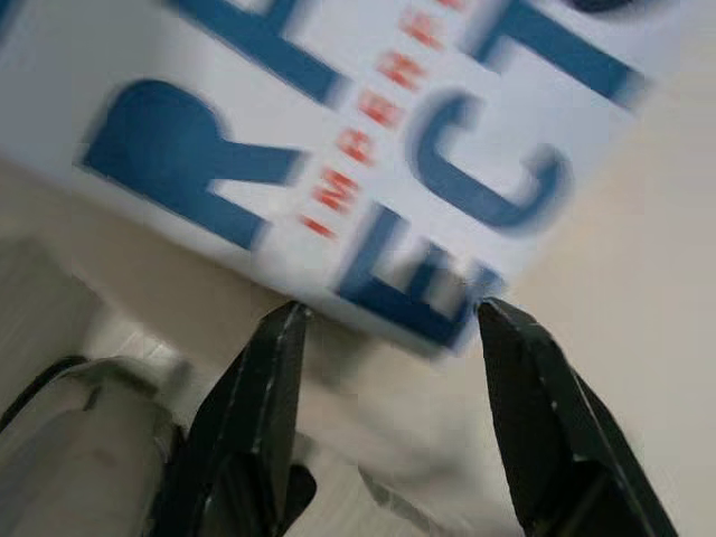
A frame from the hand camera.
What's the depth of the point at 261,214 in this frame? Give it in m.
~0.104 m.
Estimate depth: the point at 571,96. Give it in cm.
~10.4 cm.
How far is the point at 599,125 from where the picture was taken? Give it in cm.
~10.6 cm.
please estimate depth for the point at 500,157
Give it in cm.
~10.6 cm.
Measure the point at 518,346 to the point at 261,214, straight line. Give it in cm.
~6.2 cm.
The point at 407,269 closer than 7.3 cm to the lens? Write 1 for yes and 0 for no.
0
